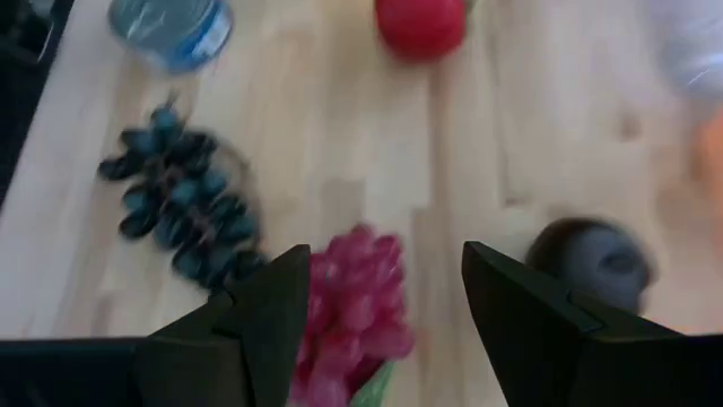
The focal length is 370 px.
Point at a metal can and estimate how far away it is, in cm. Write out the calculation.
Position in the image: (176, 29)
Opposite edges: (119, 36), (228, 36)
Span in pixels = 228 - 119 = 109 px
Actual span ≈ 7.8 cm
Distance from the camera = focal length · actual span / span in pixels = 370 · 7.8 / 109 = 26.5 cm
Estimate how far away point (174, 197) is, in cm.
21.3
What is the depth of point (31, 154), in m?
0.287
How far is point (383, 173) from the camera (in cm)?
24.6
